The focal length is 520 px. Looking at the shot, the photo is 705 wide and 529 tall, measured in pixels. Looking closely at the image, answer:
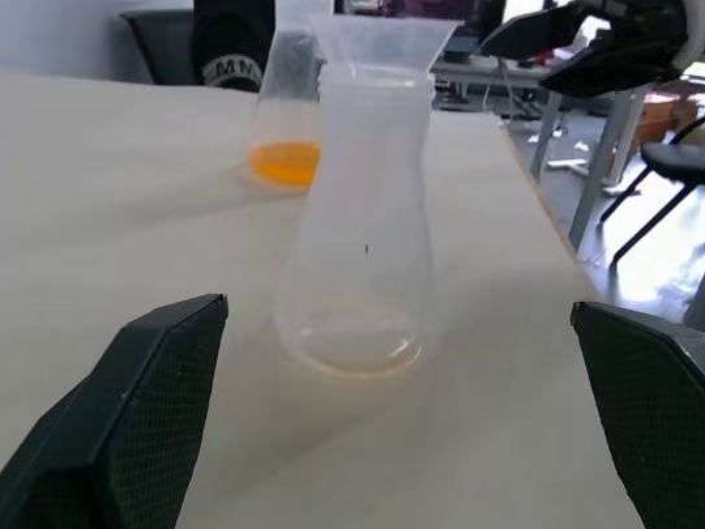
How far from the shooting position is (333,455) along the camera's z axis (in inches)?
7.90

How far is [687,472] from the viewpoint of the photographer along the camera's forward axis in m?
0.066

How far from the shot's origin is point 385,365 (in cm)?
24.4

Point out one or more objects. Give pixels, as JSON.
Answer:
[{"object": "small clear funnel", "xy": [385, 48]}]

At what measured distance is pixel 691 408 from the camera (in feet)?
0.215

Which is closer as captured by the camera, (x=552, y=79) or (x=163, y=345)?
(x=163, y=345)

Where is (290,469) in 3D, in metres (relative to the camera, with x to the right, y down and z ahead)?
(-0.024, 0.077, 0.192)

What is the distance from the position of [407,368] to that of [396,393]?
17mm

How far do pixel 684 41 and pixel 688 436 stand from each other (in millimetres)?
355

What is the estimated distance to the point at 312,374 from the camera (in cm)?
23.9

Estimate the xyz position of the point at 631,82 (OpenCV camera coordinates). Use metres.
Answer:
(0.185, -0.121, 0.341)

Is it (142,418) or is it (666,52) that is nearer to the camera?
(142,418)

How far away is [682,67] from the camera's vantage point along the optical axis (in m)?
0.338

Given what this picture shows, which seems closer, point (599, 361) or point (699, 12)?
point (599, 361)

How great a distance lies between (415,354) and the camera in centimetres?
25.6

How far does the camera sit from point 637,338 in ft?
0.256

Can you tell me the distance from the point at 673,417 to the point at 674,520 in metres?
0.014
